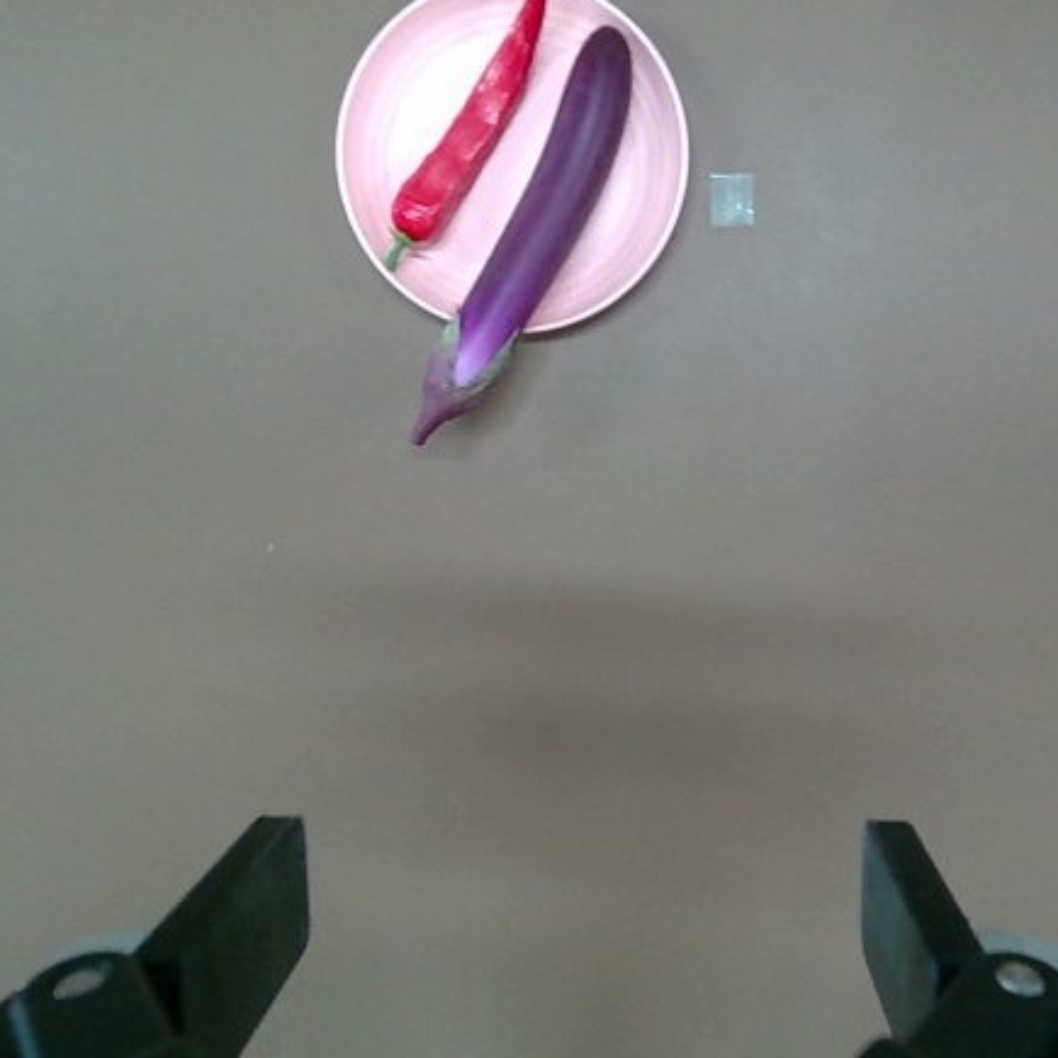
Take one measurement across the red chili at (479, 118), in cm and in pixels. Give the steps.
True span ~ 16.3 cm
Endpoints: (387, 265), (543, 18)
Span in the image = sqrt((543 - 387)**2 + (265 - 18)**2) = 292 px
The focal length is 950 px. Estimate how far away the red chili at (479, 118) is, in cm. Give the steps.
Distance = focal length * true span / span in the image = 950 * 16.3 / 292 = 53.0 cm
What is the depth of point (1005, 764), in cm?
58.1
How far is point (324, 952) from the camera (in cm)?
60.3
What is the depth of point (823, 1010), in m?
0.60
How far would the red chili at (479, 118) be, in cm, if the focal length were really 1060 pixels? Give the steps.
Distance = focal length * true span / span in the image = 1060 * 16.3 / 292 = 59.2 cm
